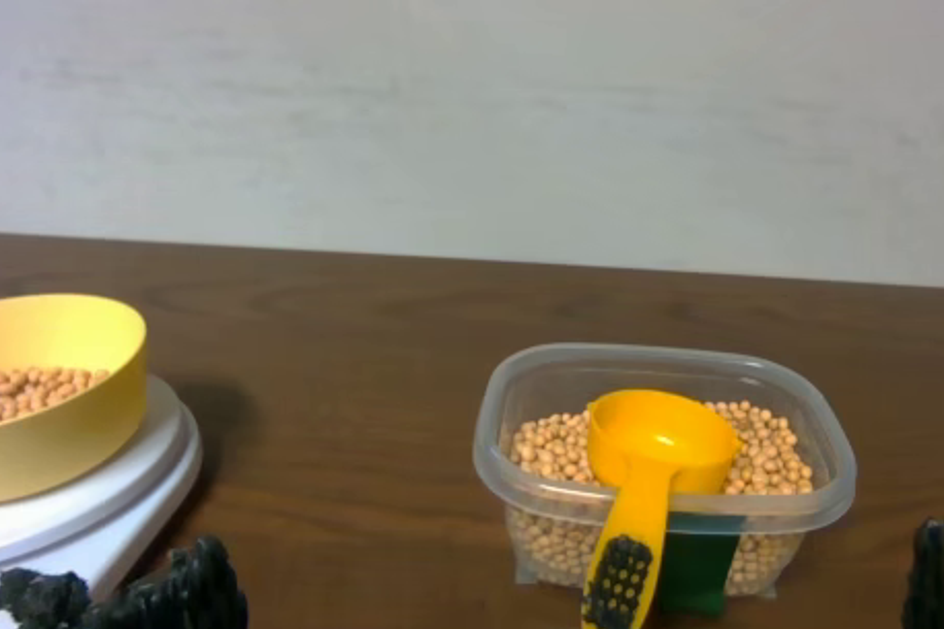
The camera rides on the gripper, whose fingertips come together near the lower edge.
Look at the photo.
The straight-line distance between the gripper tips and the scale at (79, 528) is 27.5 cm.
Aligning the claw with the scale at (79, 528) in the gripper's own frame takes 20.3 cm left and 10.6 cm down.
